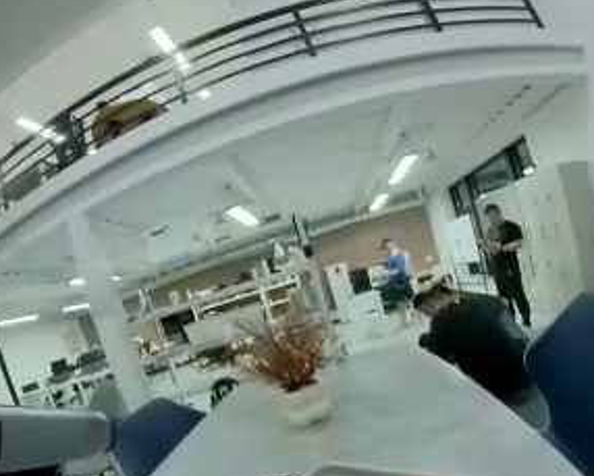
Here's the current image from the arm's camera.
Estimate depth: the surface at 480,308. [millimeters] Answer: 1648 mm
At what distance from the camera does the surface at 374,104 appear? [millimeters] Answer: 2829 mm
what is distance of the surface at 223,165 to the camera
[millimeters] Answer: 3346 mm
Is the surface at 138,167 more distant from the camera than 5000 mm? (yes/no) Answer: No
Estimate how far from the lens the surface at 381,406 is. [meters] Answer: 0.546 m
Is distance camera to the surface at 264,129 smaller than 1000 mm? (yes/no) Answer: No
